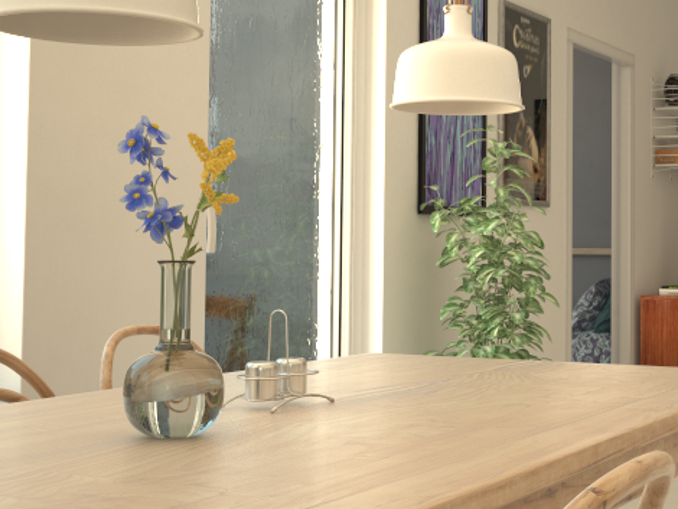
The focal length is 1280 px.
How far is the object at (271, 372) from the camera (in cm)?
184.0
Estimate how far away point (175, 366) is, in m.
1.483
